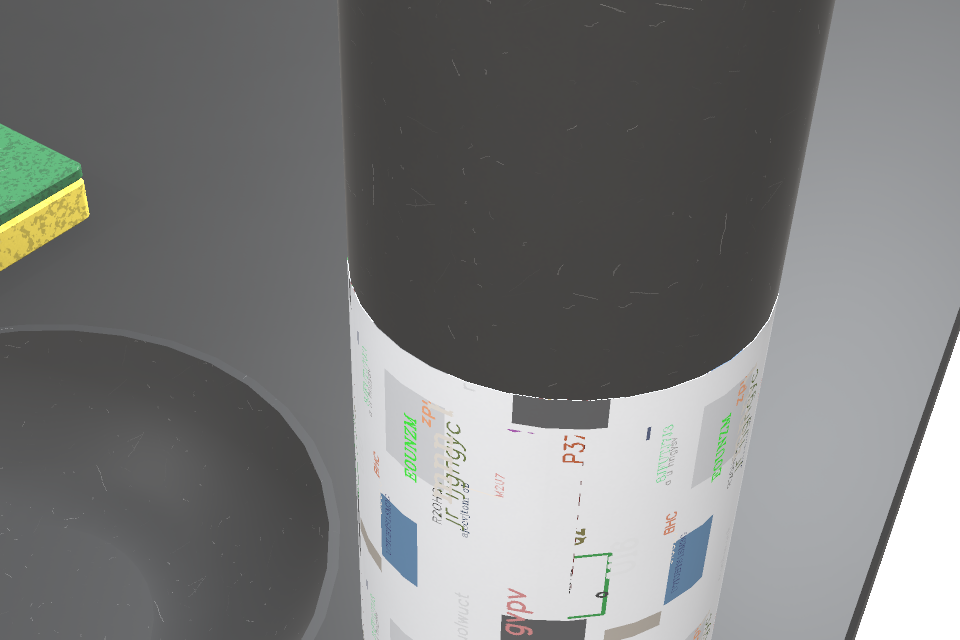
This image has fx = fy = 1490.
- Next: pixel x=735, y=534 or pixel x=334, y=230, which is closer to the camera?
= pixel x=735, y=534
- What distance is pixel x=564, y=210 from the camera at in centimetres? Digits only.
= 24.4
- Going by depth from the camera, is pixel x=348, y=492 the nearer one relative to pixel x=497, y=397? Answer yes or no.
= No.
- I want to know how far pixel x=15, y=530 is from the camera. (Unit: centimetres) Digits only.
= 44.4
- Distance of pixel x=359, y=229 from the lens in centimetres? Digits only.
= 27.8
- how far between pixel x=348, y=492 and pixel x=497, y=397
(Unit: centimetres) Digits only.
= 20.0
